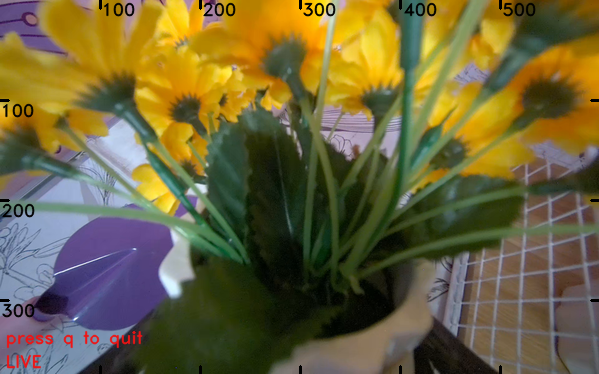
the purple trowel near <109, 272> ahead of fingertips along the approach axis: 3.1 centimetres.
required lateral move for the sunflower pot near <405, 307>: Right.
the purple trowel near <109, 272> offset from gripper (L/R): Left: 11.2 centimetres.
